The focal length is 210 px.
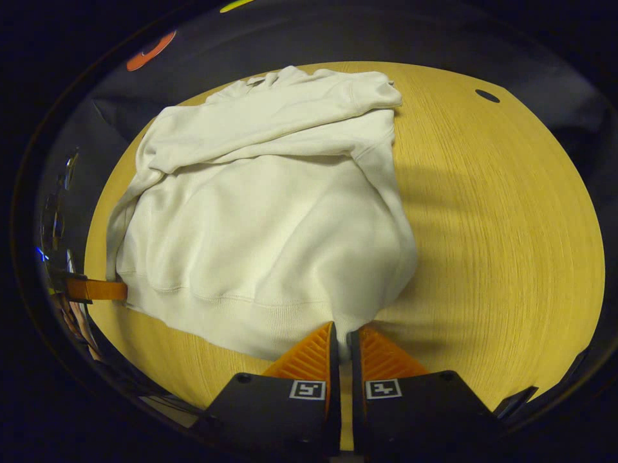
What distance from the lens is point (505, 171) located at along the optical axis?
147 mm

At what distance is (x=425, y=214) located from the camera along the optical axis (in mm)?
153

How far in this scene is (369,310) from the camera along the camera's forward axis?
12.7 centimetres

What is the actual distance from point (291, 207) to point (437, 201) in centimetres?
12.8

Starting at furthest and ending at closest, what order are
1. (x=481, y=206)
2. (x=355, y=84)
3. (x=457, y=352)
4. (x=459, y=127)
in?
(x=355, y=84) → (x=459, y=127) → (x=481, y=206) → (x=457, y=352)

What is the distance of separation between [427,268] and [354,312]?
0.068m

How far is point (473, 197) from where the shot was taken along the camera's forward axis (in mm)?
147

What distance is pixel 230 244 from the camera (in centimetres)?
16.0

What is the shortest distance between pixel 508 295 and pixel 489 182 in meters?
0.131

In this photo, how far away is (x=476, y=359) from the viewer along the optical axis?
0.307 feet

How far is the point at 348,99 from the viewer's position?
215mm

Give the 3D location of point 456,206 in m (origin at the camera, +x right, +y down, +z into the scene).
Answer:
(0.129, -0.027, 0.149)

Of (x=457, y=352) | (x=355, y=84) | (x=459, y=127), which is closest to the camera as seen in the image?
(x=457, y=352)

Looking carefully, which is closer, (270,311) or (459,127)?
(270,311)

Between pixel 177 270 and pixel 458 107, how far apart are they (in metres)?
0.434

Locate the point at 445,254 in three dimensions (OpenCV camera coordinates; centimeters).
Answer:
(10.7, 2.1, 13.7)

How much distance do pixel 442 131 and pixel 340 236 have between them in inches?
7.94

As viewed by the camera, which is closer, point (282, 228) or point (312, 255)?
point (312, 255)

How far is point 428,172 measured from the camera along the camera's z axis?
168mm

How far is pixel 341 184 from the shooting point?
165 millimetres

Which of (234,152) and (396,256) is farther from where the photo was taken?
(234,152)

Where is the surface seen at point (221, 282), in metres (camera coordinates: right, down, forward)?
(-0.073, 0.046, 0.154)

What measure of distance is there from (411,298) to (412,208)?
85mm
